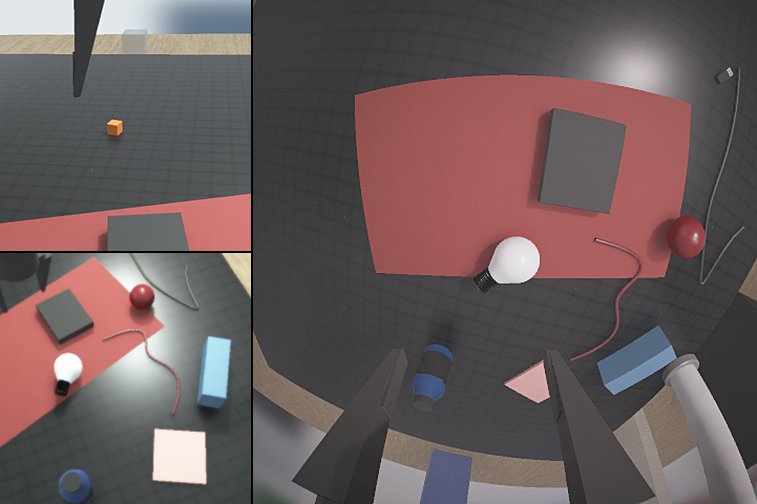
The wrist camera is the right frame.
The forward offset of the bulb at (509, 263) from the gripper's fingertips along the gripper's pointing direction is 6.6 in.
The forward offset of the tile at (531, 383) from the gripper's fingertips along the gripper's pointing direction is 8.2 in.
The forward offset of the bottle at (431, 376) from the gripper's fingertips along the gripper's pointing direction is 6.2 in.
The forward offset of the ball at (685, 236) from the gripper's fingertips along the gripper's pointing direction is 6.2 in.
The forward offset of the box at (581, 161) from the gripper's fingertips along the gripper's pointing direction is 7.7 in.
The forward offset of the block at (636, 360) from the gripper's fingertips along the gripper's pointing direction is 6.3 in.
